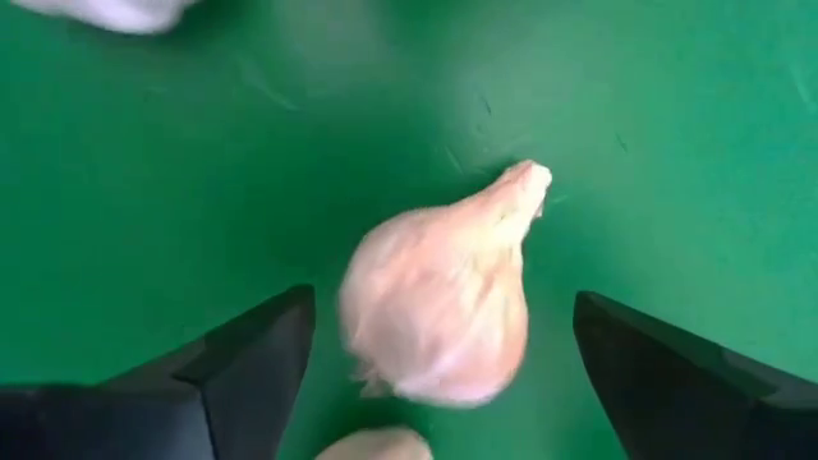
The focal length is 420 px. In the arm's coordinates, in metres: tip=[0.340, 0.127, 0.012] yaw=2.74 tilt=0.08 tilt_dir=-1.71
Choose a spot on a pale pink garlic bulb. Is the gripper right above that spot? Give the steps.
Pale pink garlic bulb: at (440, 318)
Spot straight below the gripper: (450, 303)
Error right in the image: about -0.004 m
Error up in the image: about 0.008 m, after correcting for the viewing angle (in raw pixels, the point is below the landing spot)
Image right, in the arm's axes = (cos(yaw), sin(yaw)) = (cos(2.74), sin(2.74)) = (-0.920, 0.391)
Image up, in the arm's axes = (-sin(yaw), cos(yaw)) = (-0.391, -0.920)
Move = error right * image right + error up * image up = -0.004 * (-0.920, 0.391) + 0.008 * (-0.391, -0.920) = (0.001, -0.009) m
Goal = tip + move = (0.340, 0.127) + (0.001, -0.009) = (0.341, 0.118) m
Distance to move = sqrt(0.001^2 + (-0.009)^2) = 0.009 m
Lined up (within 0.02 m)? 0.009 < 0.02, so yes
